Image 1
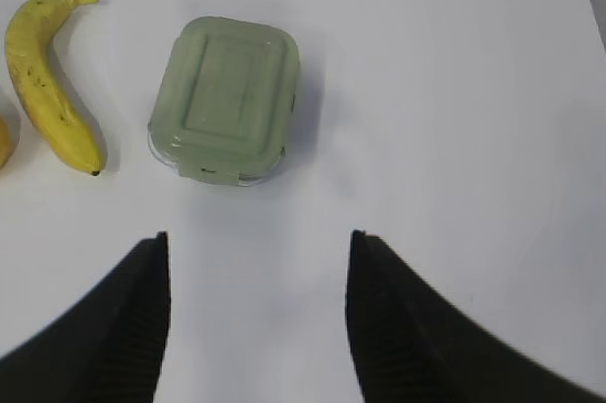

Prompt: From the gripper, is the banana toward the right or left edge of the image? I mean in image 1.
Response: left

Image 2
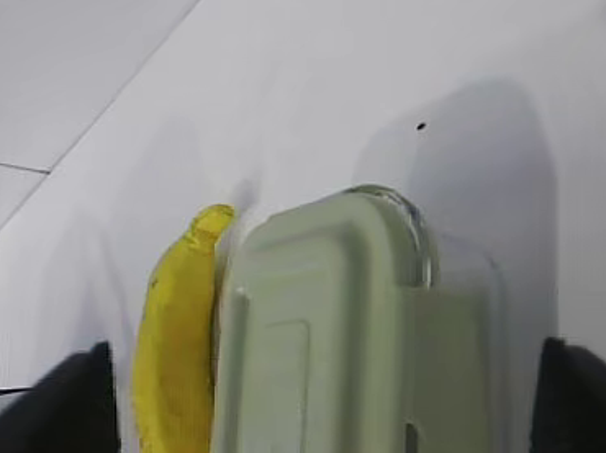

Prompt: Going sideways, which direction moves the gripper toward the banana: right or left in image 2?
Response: left

